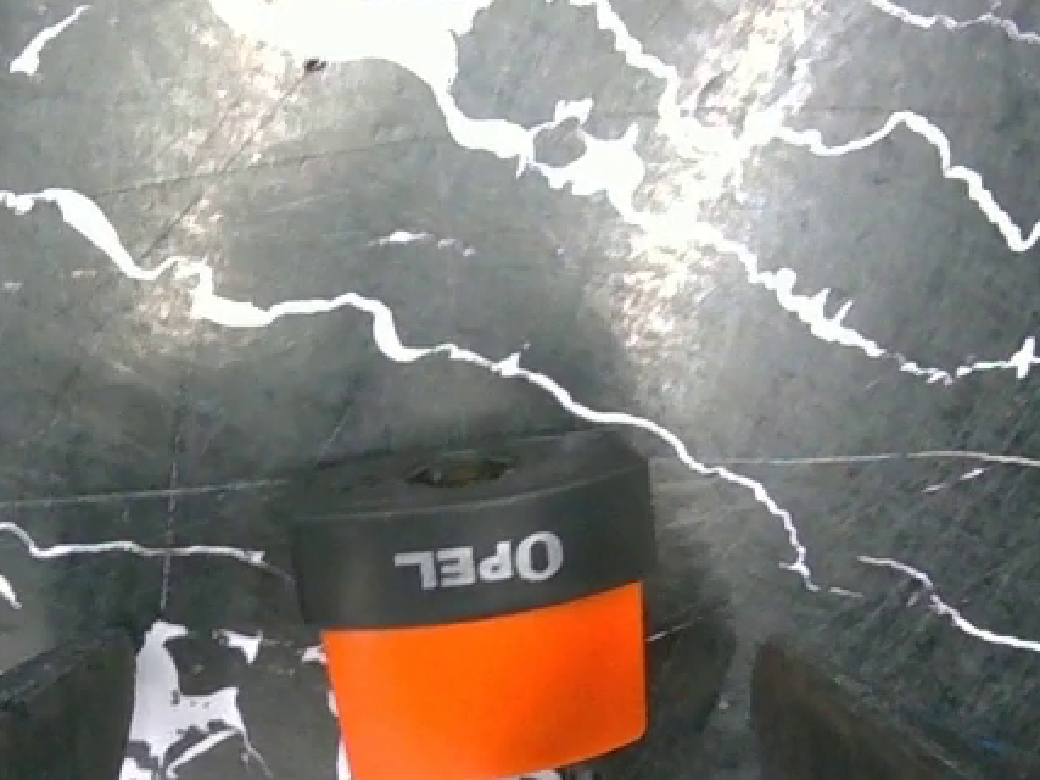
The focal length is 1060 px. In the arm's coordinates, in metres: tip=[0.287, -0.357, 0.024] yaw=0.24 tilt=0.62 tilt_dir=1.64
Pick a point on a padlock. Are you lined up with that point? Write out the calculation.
Padlock: pixel (468, 547)
Where the gripper would land, going straight down: (436, 657)
Error right in the picture ≈ 0.002 m
Error up in the picture ≈ 0.021 m
Picture right, in the arm's axes = (cos(yaw), sin(yaw)) = (cos(0.24), sin(0.24)) = (0.971, 0.238)
Picture up, in the arm's axes = (-sin(yaw), cos(yaw)) = (-0.238, 0.971)
Move = error right × picture right + error up × picture up = 0.002 × (0.971, 0.238) + 0.021 × (-0.238, 0.971) = (-0.003, 0.021) m
Target = tip + move = (0.287, -0.357) + (-0.003, 0.021) = (0.284, -0.336) m
Distance to move = √((-0.003)² + 0.021²) = 0.021 m
Lined up (within 0.02 m)? 0.021 ≥ 0.02, so no
